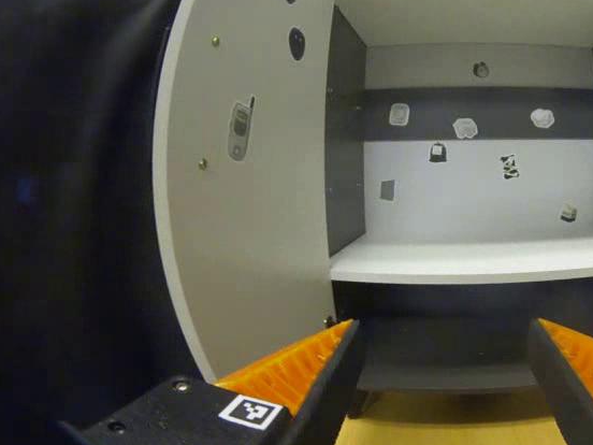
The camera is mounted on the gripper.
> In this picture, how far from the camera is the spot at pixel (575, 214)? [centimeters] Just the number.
50.2
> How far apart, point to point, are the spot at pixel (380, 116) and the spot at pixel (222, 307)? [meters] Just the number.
0.533
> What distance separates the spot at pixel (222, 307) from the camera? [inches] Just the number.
9.6
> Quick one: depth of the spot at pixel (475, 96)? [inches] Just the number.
21.4
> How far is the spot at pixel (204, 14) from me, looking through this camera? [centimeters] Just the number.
19.3
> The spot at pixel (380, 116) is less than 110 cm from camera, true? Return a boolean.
True
